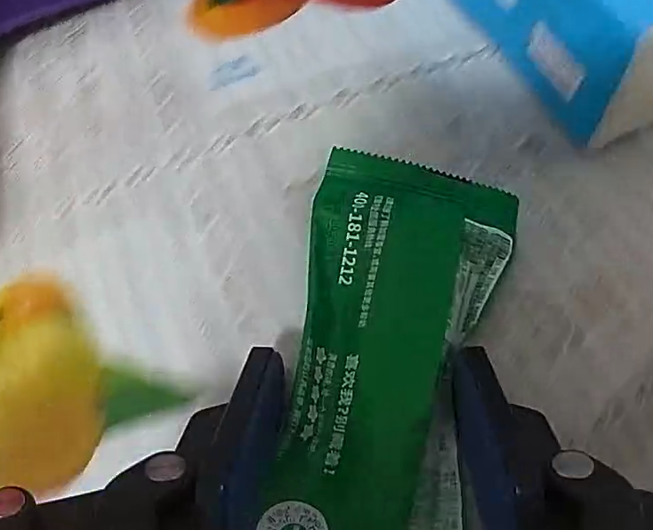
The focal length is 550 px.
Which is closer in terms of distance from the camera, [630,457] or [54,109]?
[630,457]

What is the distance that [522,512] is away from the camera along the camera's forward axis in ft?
0.242

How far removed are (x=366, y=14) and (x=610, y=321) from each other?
5.28 inches

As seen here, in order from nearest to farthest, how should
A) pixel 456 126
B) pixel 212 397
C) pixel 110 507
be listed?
pixel 110 507 → pixel 212 397 → pixel 456 126

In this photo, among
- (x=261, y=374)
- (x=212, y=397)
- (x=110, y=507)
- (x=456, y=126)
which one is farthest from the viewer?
(x=456, y=126)

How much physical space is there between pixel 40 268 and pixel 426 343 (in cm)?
11.2

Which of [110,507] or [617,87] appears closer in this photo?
[110,507]

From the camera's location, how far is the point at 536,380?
12.6 centimetres

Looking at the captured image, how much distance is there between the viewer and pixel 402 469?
0.110m

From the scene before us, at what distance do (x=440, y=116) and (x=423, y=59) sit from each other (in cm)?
2.6

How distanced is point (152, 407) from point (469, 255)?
0.088 meters

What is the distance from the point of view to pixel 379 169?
0.470 ft

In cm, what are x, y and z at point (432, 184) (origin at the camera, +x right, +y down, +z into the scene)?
(2.8, -2.1, 14.1)

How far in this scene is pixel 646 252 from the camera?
0.450 ft

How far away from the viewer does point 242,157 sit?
0.159m

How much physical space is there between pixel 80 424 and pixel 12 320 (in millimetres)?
40

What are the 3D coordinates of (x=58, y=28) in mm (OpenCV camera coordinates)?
(-113, -95, 191)

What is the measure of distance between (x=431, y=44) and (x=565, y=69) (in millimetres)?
53

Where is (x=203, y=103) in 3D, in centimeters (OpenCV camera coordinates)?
(-4.1, -5.2, 16.9)

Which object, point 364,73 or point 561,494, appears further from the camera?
point 364,73

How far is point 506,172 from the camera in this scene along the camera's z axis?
0.151 m

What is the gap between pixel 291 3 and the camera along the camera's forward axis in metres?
0.187

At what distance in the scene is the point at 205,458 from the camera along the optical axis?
0.276ft
